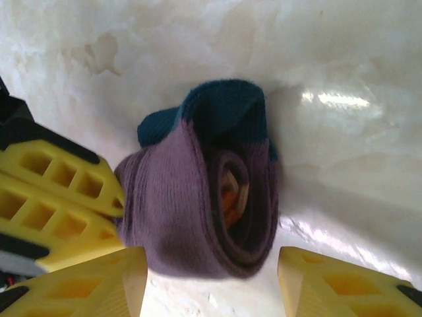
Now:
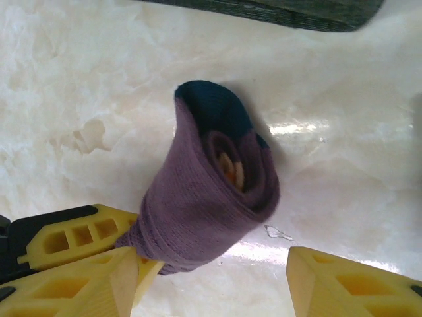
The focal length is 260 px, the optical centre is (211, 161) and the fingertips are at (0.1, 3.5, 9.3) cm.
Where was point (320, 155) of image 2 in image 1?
[383, 144]
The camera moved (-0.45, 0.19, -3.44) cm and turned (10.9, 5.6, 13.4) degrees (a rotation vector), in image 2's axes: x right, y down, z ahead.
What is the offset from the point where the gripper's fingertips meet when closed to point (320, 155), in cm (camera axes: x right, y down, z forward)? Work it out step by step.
Match in image 1: (383, 144)
Lens distortion: small
Without the rotation = (383, 144) rotated by (-10.9, -5.6, -13.4) degrees = (345, 159)
Parallax in x = 345 - 320 = 25 px
Pixels from centre = 345 - 211 = 134 px
Depth = (focal length * move right - pixels from centre * move ahead) / parallax = (260 * (-0.45) - 134 * (-3.44)) / 25 = (-117 - (-460.96)) / 25 = 343.96 / 25 = 13.8 cm
Right of the camera = (x - centre x) * depth / focal length = (320 - 211) * 13.8 / 260 = 5.8 cm
Down from the camera = (y - centre y) * depth / focal length = (155 - 161) * 13.8 / 260 = -0.3 cm
Offset = (right, down, depth) - fingertips = (5.8, -0.3, 13.8) - (0.1, 3.5, 9.3) = (5.7, -3.8, 4.5) cm
Between the fingers? no
